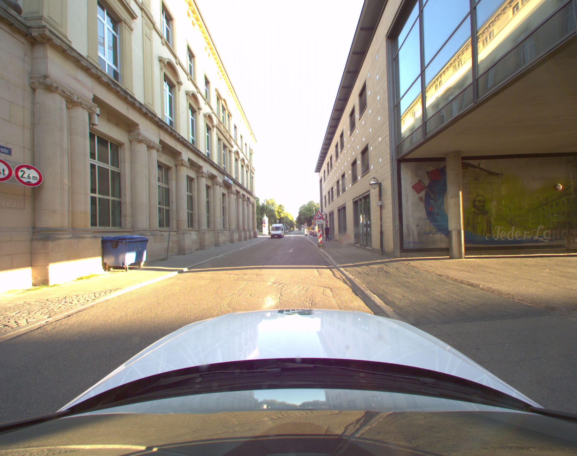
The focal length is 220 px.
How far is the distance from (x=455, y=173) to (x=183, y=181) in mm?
14429

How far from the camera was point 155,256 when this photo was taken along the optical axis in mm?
10656

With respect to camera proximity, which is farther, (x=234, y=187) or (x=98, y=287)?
(x=234, y=187)

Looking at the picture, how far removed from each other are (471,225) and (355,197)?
6.98 metres

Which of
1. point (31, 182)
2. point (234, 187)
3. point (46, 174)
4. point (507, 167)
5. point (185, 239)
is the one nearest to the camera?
point (31, 182)

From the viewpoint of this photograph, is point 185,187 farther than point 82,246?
Yes

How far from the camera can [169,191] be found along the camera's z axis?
43.9ft

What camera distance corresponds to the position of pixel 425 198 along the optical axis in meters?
9.24

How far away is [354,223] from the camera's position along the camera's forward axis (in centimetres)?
1581

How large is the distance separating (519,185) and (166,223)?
18.0 m

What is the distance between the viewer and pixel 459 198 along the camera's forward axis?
333 inches

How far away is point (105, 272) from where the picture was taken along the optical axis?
8019 mm

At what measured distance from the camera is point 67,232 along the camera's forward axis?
665 cm

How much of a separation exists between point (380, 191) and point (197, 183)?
13352 millimetres

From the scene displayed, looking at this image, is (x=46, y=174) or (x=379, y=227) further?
(x=379, y=227)

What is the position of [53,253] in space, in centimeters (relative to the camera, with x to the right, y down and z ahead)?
(-686, 74, 620)

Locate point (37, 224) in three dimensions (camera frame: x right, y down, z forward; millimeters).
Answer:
(-7464, -73, 6319)

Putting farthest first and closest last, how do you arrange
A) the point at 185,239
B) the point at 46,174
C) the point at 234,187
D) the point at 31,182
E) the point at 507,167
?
the point at 234,187
the point at 185,239
the point at 507,167
the point at 46,174
the point at 31,182

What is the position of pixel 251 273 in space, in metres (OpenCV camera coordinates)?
(-1.44, 1.63, 7.60)

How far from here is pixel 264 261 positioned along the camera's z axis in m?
10.4

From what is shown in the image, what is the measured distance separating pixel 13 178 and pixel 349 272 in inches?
384

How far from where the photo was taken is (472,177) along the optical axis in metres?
9.23

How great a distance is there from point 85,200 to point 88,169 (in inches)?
43.0
